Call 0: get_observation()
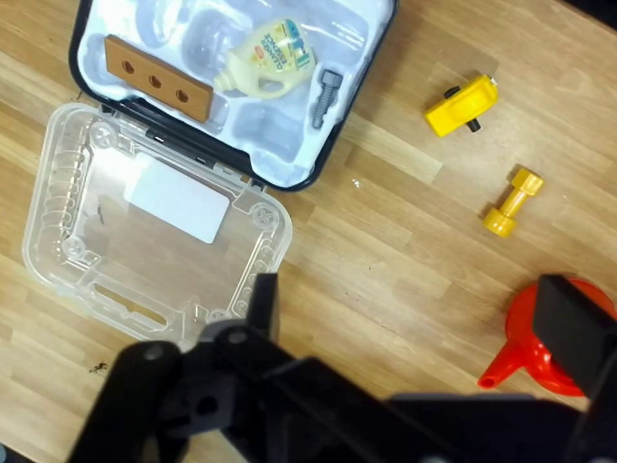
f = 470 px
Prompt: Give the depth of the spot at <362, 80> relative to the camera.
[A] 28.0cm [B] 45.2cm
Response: [B]

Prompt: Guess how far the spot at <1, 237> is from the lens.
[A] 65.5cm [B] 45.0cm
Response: [A]

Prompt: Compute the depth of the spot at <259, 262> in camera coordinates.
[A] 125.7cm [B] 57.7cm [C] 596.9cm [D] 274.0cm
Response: [B]

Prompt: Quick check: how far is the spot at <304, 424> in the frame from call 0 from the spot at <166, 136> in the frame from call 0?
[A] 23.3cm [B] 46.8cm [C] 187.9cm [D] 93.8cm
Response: [B]

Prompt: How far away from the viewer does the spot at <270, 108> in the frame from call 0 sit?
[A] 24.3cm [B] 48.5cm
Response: [B]

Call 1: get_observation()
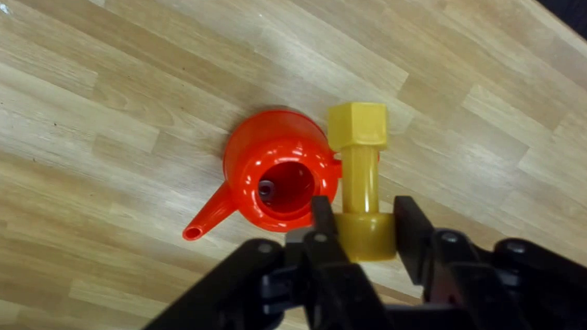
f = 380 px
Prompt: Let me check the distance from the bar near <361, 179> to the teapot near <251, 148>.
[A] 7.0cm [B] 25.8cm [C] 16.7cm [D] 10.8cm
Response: [C]

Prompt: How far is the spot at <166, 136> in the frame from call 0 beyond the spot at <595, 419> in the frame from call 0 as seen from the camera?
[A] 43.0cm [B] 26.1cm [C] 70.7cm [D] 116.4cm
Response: [A]

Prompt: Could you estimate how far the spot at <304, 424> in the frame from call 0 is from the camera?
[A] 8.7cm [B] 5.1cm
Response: [A]

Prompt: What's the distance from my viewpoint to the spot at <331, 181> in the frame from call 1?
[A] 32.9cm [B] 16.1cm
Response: [A]

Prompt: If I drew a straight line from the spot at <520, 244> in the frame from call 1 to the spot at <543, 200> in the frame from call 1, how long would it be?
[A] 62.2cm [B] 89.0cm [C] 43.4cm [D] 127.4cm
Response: [C]

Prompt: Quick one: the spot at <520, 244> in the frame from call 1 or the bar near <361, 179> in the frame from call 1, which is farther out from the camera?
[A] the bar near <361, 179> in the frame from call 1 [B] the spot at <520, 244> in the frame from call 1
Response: [A]

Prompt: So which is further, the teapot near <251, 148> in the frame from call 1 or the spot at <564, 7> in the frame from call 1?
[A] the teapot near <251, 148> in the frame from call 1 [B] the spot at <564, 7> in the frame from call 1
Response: [B]

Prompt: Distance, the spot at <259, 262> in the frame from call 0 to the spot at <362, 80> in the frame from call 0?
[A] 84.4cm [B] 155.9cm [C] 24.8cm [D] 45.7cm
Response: [C]

